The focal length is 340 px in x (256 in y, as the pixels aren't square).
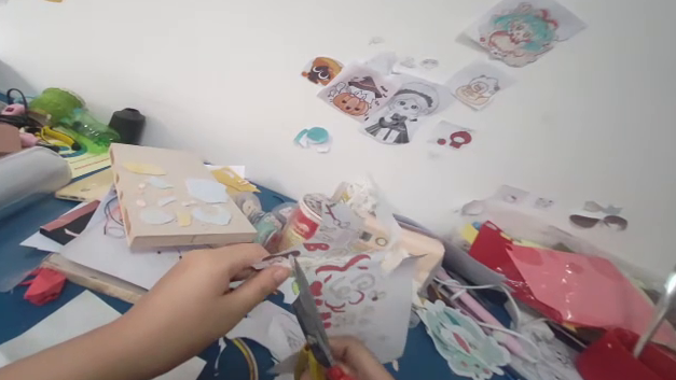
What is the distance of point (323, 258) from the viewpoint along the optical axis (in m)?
0.28

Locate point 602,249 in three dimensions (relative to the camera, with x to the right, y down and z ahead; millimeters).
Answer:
(470, 120, 816)

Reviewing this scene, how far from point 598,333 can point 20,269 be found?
0.78 meters

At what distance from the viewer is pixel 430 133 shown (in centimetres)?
65.6

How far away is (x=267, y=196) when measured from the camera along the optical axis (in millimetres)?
691

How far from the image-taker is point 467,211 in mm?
758

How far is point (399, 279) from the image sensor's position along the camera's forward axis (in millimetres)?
324

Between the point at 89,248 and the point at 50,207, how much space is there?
14.8cm

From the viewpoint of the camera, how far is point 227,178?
59.6cm

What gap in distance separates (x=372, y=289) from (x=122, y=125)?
0.56 m

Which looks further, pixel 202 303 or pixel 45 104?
pixel 45 104

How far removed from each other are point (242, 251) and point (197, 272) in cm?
3.4

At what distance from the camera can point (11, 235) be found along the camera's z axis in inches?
13.84

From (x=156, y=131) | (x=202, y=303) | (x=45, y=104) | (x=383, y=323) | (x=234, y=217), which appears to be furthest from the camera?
(x=156, y=131)

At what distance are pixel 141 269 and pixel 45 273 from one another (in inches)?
3.34

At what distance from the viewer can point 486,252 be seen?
0.74 meters

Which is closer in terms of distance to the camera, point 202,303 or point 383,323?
point 202,303

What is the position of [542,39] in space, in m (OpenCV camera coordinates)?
(0.332, -0.327, 0.566)

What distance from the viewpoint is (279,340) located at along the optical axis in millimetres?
414

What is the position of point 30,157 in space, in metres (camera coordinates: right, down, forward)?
(-0.395, -0.046, 0.381)

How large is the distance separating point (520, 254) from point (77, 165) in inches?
31.31

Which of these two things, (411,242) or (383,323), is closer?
(383,323)

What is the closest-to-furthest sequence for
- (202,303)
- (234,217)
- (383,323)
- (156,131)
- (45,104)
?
1. (202,303)
2. (383,323)
3. (234,217)
4. (45,104)
5. (156,131)
